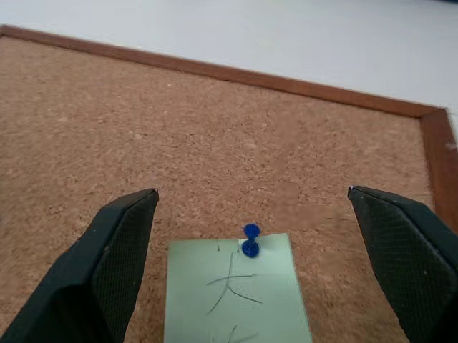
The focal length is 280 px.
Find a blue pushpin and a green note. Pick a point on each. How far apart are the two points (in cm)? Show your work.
Blue pushpin: pixel (250, 239), depth ≈ 11.2 cm
Green note: pixel (236, 292), depth ≈ 10.3 cm
Difference in the image plane ≈ 1.9 cm
Depth difference = 11.2 - 10.3 = 0.9 cm
Straight-line distance = sqrt(difference in the image plane^2 + depth difference^2) = sqrt(1.9^2 + 0.9^2) = 2.1 cm
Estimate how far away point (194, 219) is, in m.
0.12
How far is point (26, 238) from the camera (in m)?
0.12
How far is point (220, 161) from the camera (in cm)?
14.9
